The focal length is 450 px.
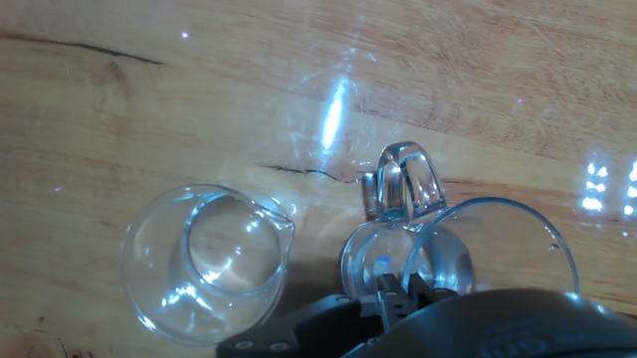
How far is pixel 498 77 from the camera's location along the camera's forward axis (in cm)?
34.9

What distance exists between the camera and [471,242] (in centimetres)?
33.3

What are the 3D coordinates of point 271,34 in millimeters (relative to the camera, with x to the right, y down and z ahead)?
(-41, -112, 344)

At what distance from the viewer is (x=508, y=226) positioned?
33.7 cm

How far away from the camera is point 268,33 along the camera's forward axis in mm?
344

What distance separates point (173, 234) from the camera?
1.106 feet

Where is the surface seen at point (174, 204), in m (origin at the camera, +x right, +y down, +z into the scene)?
(-0.113, 0.018, 0.339)

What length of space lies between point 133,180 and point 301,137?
5.11 inches

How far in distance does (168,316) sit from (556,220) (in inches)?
11.95

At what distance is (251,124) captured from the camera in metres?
0.343

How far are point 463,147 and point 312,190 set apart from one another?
0.121 meters

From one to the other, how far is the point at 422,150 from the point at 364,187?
0.172 ft

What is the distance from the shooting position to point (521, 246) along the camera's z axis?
1.110ft

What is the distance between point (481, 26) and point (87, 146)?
313 mm

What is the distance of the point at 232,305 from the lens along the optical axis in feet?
1.114

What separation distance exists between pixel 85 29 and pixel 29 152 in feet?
0.333

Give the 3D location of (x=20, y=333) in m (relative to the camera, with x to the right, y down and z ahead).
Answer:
(-0.227, 0.114, 0.335)

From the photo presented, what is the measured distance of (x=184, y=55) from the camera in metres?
0.342
